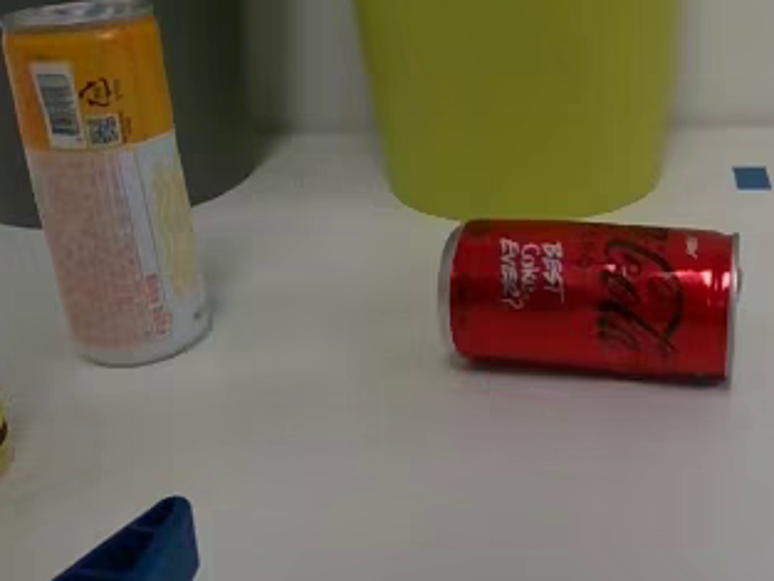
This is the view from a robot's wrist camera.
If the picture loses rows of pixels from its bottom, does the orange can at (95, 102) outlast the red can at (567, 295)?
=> yes
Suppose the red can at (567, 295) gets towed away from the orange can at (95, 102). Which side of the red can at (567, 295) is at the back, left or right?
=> left
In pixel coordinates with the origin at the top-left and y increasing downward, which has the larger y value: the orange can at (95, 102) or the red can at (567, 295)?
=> the red can
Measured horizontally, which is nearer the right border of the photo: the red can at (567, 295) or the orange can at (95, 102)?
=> the red can
